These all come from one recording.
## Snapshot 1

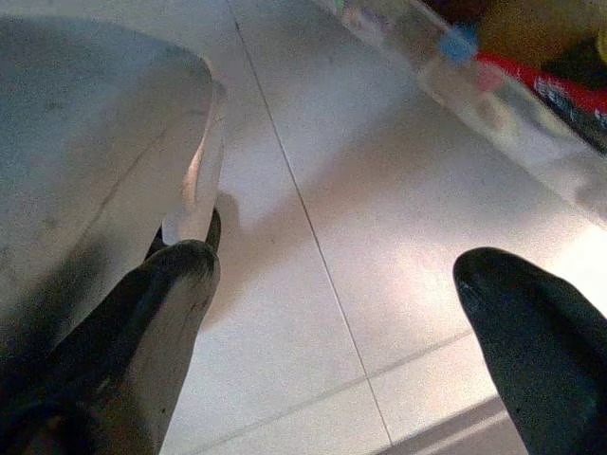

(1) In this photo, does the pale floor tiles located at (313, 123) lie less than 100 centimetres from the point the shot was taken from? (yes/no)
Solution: Yes.
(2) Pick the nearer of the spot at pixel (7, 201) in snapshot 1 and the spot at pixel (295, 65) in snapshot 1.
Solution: spot at pixel (7, 201) in snapshot 1
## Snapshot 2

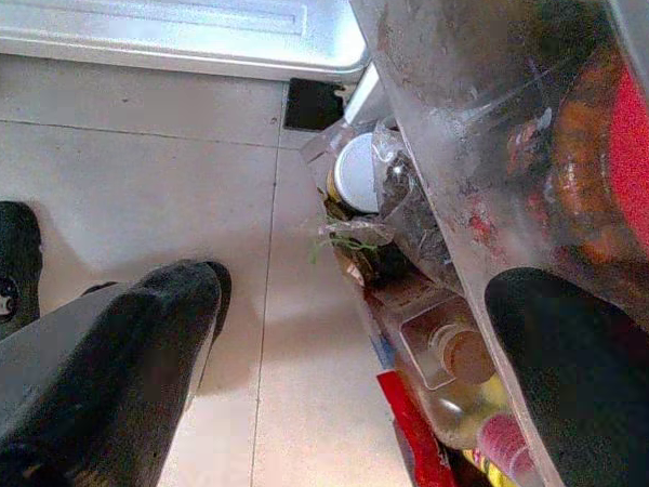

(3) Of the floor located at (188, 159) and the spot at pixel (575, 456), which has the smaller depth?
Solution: spot at pixel (575, 456)
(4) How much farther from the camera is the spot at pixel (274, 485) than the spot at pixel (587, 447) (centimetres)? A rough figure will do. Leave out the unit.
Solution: 58
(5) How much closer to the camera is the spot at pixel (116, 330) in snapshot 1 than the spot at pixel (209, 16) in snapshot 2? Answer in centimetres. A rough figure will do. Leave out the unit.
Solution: 46
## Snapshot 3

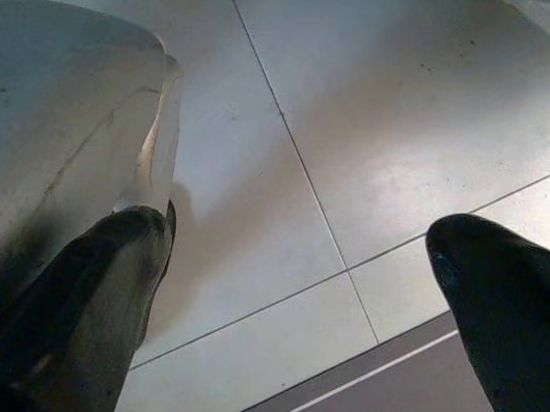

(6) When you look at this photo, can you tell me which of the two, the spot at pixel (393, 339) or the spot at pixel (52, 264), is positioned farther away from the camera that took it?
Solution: spot at pixel (393, 339)
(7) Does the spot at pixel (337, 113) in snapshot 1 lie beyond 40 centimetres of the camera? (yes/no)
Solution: Yes.
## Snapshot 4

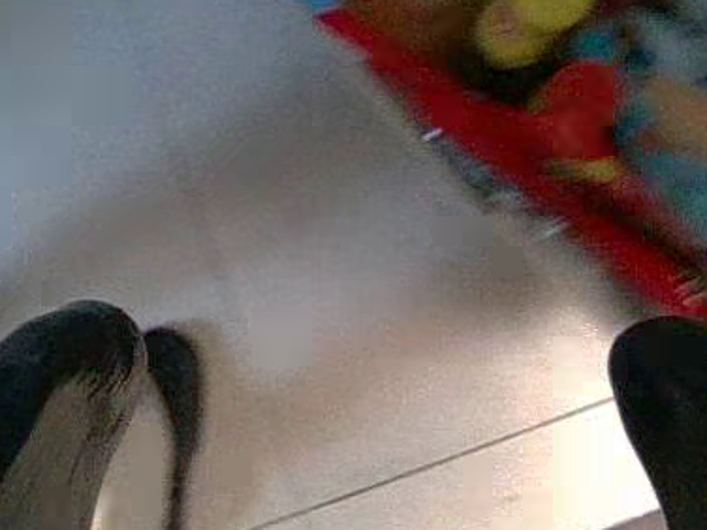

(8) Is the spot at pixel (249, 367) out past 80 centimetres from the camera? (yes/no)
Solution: No.
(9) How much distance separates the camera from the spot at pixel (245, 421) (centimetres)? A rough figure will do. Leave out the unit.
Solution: 63
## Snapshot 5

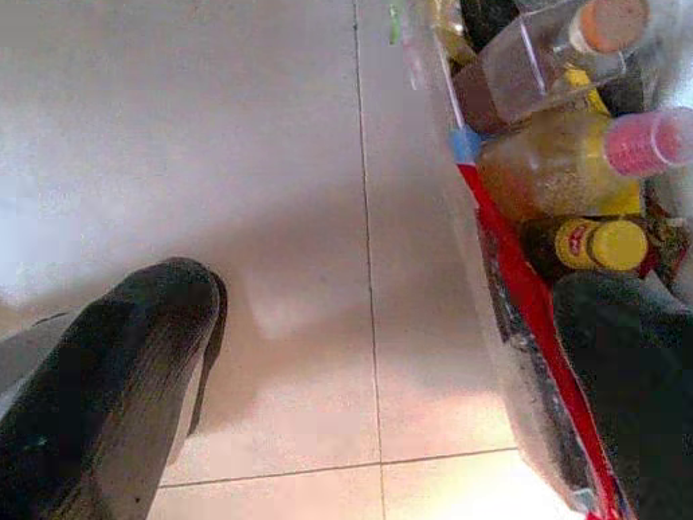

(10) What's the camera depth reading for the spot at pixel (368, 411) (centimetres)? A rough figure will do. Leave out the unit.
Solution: 67
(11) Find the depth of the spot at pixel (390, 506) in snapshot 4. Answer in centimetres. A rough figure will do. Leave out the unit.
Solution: 64
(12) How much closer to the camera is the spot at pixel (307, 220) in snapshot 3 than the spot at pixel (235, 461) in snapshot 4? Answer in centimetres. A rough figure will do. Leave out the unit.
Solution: 11
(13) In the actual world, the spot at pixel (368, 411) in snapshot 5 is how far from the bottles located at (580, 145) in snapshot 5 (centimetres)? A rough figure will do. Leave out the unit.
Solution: 43
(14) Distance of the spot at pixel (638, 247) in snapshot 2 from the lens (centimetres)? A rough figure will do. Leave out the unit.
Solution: 8
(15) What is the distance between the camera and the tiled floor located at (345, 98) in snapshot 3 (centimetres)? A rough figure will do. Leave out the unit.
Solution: 51
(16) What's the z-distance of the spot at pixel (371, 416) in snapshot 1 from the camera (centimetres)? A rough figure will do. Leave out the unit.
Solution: 54
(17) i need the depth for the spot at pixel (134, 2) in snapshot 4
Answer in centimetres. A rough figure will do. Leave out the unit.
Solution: 61
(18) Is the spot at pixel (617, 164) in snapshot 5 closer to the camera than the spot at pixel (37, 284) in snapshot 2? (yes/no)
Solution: Yes.
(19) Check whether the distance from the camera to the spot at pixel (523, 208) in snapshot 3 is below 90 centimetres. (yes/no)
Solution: Yes.
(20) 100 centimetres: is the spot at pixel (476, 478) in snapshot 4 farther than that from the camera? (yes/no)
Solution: No.
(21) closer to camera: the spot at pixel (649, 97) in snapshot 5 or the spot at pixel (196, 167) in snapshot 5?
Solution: spot at pixel (649, 97) in snapshot 5
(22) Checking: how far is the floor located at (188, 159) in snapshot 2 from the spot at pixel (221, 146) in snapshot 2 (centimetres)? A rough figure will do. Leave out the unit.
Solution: 5
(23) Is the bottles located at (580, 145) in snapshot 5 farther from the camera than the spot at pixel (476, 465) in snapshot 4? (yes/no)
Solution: No.
